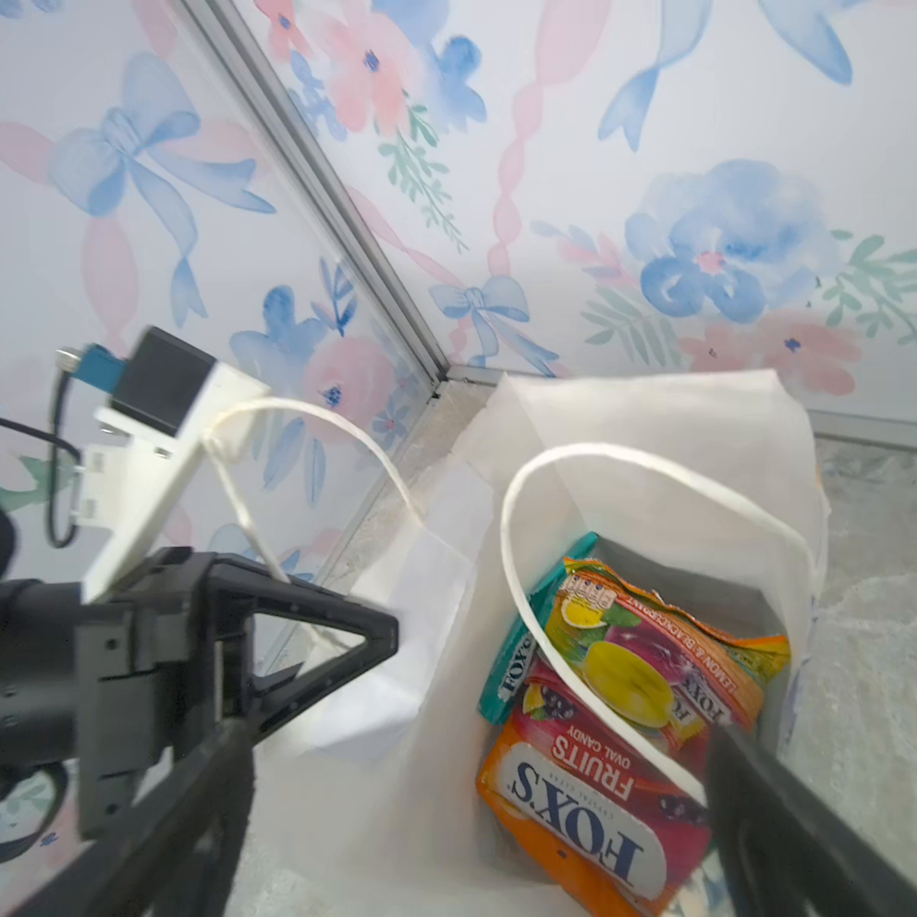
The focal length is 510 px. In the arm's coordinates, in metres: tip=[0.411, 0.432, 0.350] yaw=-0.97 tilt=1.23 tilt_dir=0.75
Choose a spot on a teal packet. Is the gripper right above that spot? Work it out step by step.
Teal packet: pixel (522, 660)
Spot straight below the gripper: (660, 873)
Error right in the image ≈ -0.054 m
Error up in the image ≈ 0.096 m
Image right, in the arm's axes = (cos(yaw), sin(yaw)) = (cos(-0.97), sin(-0.97)) = (0.565, -0.825)
Image up, in the arm's axes = (-sin(yaw), cos(yaw)) = (0.825, 0.565)
Move = error right × image right + error up × image up = -0.054 × (0.565, -0.825) + 0.096 × (0.825, 0.565) = (0.049, 0.099) m
New position = tip + move = (0.411, 0.432) + (0.049, 0.099) = (0.460, 0.531) m
Length of the move = √(0.049² + 0.099²) = 0.110 m
Lined up (within 0.02 m)? 0.110 ≥ 0.02, so no
